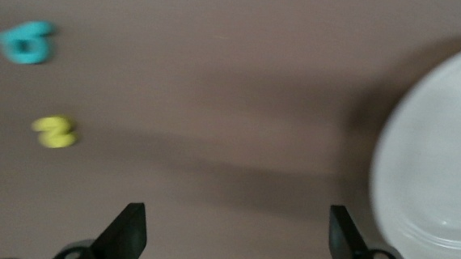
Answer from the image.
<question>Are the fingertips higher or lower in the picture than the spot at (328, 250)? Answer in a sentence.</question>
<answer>In the picture, the fingertips appear higher than the spot at (328, 250).</answer>
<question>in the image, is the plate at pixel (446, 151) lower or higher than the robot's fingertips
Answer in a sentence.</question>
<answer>The plate at pixel (446, 151) is higher in the image.</answer>
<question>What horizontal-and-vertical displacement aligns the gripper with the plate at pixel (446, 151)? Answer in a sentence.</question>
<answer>Slide 15.4 centimetres to the right and 1.0 centimetres up.</answer>
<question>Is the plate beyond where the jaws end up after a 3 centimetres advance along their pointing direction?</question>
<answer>Yes</answer>
